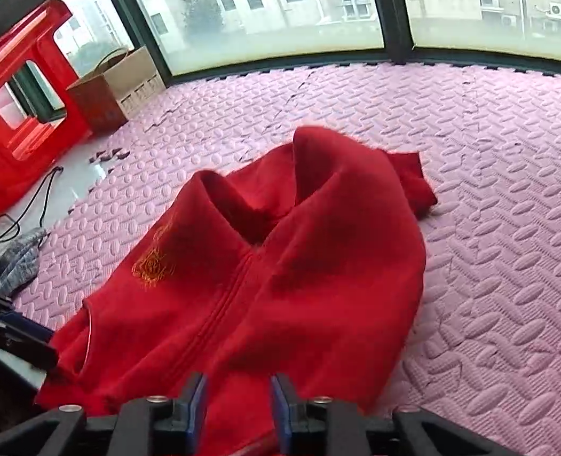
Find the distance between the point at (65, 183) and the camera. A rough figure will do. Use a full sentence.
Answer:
The point at (65, 183) has a depth from the camera of 71 cm.
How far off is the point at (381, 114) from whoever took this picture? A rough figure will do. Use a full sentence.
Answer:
The estimated depth of the point at (381, 114) from the camera is 54 cm.
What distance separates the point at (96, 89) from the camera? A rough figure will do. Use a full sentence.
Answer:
From the viewpoint of this photo, the point at (96, 89) is 80 cm away.
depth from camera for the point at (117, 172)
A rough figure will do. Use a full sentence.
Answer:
In camera coordinates, the point at (117, 172) has a depth of 64 cm.
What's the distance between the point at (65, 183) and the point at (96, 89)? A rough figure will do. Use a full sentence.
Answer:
In the real scene, the point at (65, 183) and the point at (96, 89) are separated by 25 cm, point to point.
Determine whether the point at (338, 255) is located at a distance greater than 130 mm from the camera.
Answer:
yes
